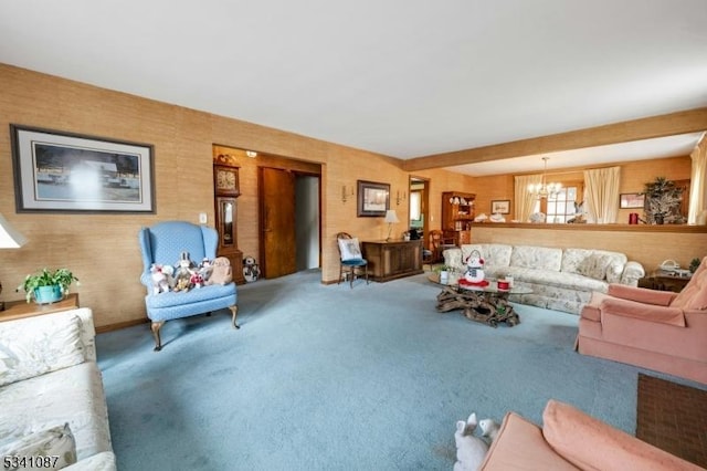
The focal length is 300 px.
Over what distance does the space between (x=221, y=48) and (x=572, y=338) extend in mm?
4239

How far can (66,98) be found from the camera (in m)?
2.91

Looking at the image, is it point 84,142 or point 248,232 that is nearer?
point 84,142

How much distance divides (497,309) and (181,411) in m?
3.29

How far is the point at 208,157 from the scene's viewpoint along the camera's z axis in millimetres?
3875

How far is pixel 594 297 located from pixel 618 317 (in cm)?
50

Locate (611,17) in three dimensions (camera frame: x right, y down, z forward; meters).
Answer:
(1.69, -1.43, 1.94)

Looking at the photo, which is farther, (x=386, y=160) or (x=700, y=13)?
(x=386, y=160)

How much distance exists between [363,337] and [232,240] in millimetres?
3269

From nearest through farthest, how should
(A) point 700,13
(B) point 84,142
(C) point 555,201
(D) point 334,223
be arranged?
1. (A) point 700,13
2. (B) point 84,142
3. (D) point 334,223
4. (C) point 555,201

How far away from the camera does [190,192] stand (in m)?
3.74

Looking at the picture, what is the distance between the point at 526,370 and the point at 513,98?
278cm

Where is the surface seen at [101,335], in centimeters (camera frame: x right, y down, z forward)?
(-266, 105, 312)

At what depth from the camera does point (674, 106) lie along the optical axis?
3.46 meters

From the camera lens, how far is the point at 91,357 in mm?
1846

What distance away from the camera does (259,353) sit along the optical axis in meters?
2.70

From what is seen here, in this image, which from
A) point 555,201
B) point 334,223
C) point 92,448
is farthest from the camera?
point 555,201

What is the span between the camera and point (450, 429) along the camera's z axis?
5.74 feet

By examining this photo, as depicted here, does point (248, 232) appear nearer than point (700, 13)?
No

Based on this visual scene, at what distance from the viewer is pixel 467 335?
313 cm

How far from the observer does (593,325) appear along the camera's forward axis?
2.68 metres

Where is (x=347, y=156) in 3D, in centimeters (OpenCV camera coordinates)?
(-12, -151, 566)

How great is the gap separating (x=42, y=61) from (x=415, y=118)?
381cm
